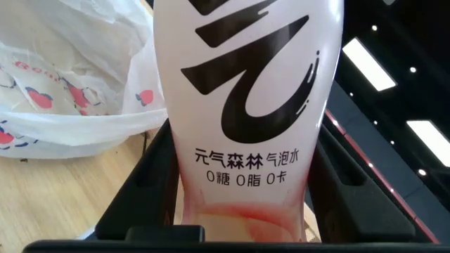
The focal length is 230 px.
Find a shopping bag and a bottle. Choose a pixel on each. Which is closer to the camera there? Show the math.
Shopping bag: at (63, 77), depth ≈ 36.6 cm
Bottle: at (250, 105), depth ≈ 6.9 cm
Depths: 6.9 < 36.6
Answer: bottle
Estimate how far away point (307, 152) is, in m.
0.085
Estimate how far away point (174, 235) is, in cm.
6.0
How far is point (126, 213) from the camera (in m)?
0.068
